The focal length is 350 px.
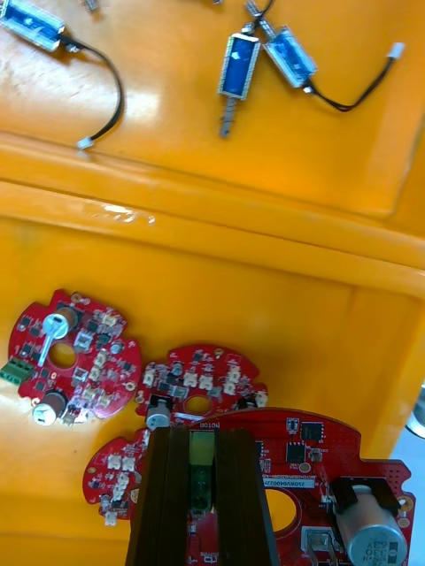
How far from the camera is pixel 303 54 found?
0.625 feet

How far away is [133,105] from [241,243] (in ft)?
0.360

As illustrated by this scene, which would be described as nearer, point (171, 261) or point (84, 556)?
point (171, 261)

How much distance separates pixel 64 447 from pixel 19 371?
0.249ft

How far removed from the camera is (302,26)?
7.78 inches

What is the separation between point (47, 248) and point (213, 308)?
11.5cm

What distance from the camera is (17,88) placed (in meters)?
0.195

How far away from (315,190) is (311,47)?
0.083 metres

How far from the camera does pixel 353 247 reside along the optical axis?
0.170 meters

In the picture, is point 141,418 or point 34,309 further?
point 141,418

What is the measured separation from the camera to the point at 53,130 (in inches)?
7.96

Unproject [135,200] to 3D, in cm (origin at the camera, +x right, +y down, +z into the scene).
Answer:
(-3.0, -3.3, 15.5)

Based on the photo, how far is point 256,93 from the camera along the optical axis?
8.10 inches

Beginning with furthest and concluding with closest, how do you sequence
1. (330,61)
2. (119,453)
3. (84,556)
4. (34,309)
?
1. (84,556)
2. (119,453)
3. (34,309)
4. (330,61)

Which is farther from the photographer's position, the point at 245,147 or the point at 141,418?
the point at 141,418

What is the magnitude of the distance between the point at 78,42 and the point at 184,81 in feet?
0.203

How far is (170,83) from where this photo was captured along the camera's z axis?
20.1cm

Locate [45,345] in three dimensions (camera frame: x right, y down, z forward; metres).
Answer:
(-0.107, 0.048, 0.233)

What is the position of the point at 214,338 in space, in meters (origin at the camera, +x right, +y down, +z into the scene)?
(0.007, 0.045, 0.246)

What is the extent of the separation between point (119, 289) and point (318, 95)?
170mm

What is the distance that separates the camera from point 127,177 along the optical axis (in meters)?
0.152

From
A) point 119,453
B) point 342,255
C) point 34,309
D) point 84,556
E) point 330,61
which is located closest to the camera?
point 342,255

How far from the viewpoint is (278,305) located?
24.3cm
